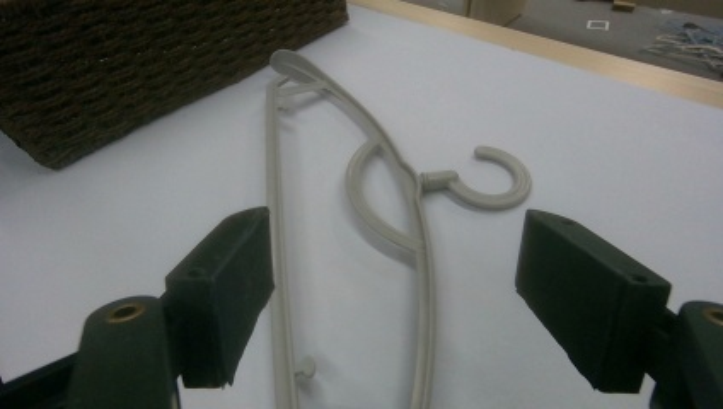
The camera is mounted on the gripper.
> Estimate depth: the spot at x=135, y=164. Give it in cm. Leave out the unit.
31.1
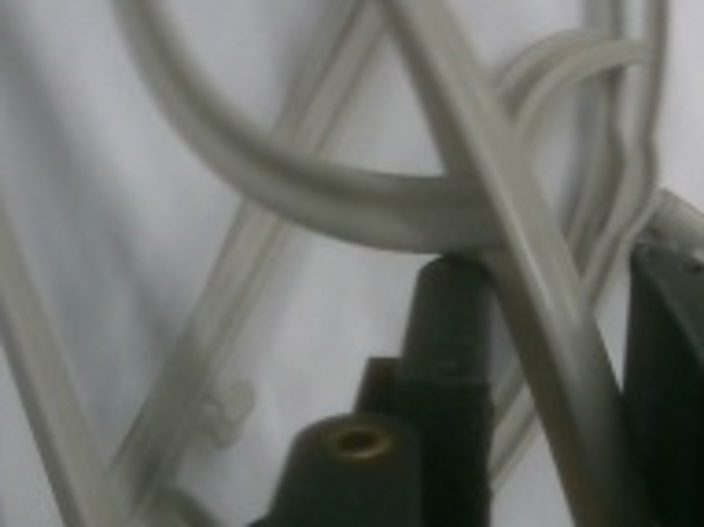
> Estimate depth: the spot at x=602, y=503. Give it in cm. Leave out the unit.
8.4
